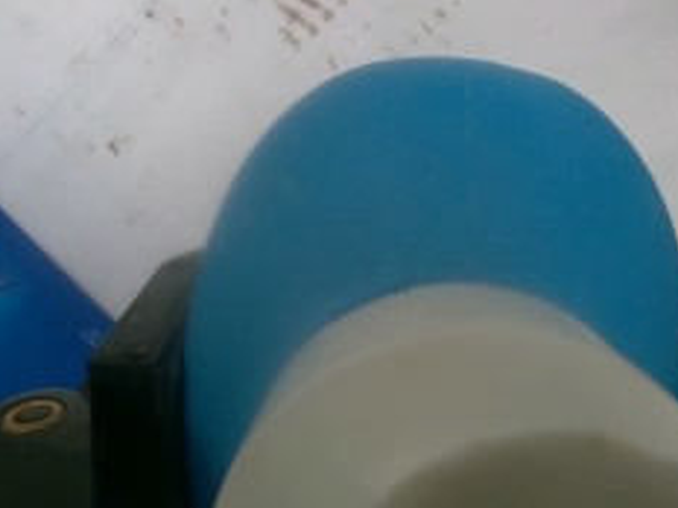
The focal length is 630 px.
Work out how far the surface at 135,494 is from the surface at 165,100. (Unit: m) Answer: Best guess: 0.305 m.
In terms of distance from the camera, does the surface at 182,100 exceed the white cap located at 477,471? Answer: yep
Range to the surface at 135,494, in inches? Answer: I'd say 3.5 in.
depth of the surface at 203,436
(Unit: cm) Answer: Close to 8.8 cm.
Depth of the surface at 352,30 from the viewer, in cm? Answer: Around 34.9 cm.
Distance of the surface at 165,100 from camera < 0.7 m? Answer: yep
